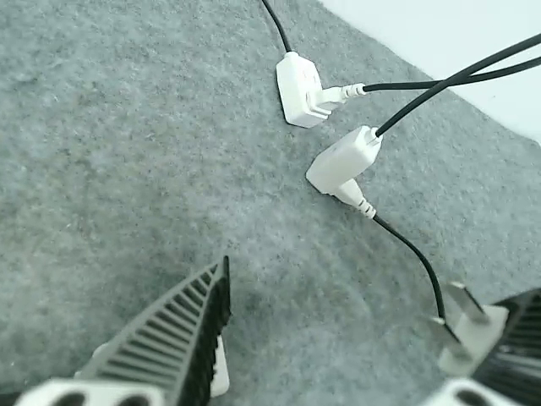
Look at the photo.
Operator: Tell me which of pixel (162, 238) and pixel (342, 58) sits nearer to the lens. Use a full sentence.
Robot: Between pixel (162, 238) and pixel (342, 58), the one more in the foreground is pixel (162, 238).
Operator: Tell me which of pixel (251, 85) and pixel (354, 27) sits nearer to the lens. Use a full sentence.
Robot: Between pixel (251, 85) and pixel (354, 27), the one more in the foreground is pixel (251, 85).
Operator: Tell me which of pixel (536, 160) and pixel (65, 31) sits nearer to the lens. Use a full sentence.
Robot: Between pixel (536, 160) and pixel (65, 31), the one more in the foreground is pixel (65, 31).
Operator: What's the distance from my viewpoint to pixel (201, 207)? (Unit: inches) Use a full sentence.
Robot: The estimated depth of pixel (201, 207) from the camera is 8.3 inches.
